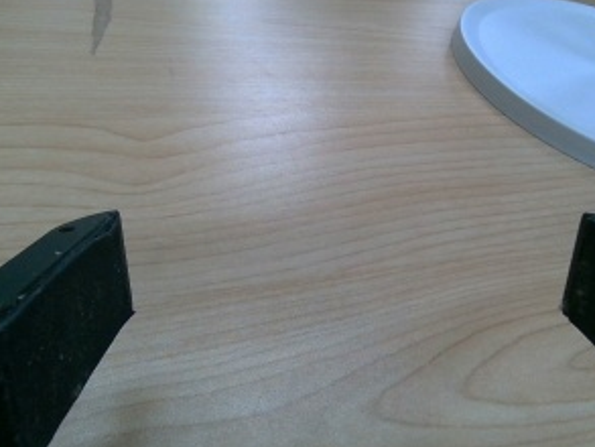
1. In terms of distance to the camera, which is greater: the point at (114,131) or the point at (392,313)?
the point at (114,131)
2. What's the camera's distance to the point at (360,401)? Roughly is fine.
12 cm
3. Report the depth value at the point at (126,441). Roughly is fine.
10 cm
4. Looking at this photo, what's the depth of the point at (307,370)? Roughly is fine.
12 cm
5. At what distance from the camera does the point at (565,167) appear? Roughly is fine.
21 cm
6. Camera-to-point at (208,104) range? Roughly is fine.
19 cm
